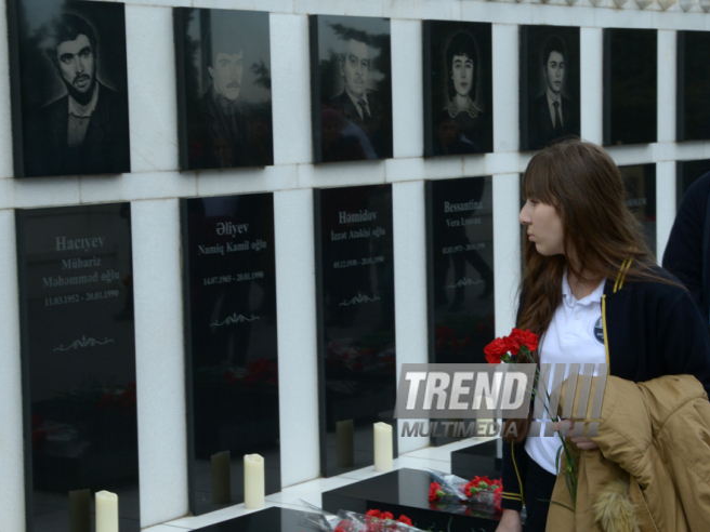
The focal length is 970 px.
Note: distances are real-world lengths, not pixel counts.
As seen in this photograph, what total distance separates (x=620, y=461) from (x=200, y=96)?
15.7 feet

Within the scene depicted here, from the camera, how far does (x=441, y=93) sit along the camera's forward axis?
8.20 meters

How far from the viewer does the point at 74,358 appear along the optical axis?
591cm

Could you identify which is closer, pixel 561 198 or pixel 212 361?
pixel 561 198

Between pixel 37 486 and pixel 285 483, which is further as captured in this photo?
pixel 285 483

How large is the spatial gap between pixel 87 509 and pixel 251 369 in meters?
1.53

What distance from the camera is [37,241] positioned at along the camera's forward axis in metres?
5.74

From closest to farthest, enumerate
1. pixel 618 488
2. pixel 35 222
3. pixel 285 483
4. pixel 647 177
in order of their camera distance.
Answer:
pixel 618 488 → pixel 35 222 → pixel 285 483 → pixel 647 177

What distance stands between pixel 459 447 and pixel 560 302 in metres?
5.71

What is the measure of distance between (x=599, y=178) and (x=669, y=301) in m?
0.38

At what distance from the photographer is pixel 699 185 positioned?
3943mm

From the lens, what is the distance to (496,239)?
883cm

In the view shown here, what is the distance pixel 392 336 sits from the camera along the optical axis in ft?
26.1

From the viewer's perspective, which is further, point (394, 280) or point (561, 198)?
point (394, 280)

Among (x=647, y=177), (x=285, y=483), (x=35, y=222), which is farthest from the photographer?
(x=647, y=177)

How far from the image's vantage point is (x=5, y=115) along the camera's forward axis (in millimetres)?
5641

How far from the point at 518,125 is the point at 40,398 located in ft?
16.8

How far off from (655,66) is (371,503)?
252 inches

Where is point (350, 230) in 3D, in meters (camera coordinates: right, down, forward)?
(-0.04, -0.27, 7.58)

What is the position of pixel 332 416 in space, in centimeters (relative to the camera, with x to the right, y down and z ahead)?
(-17, 118, 758)

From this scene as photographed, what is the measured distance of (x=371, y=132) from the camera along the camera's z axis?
25.3 feet

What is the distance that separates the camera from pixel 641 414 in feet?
7.87

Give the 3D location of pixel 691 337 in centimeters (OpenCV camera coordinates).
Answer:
(88, 19, 255)
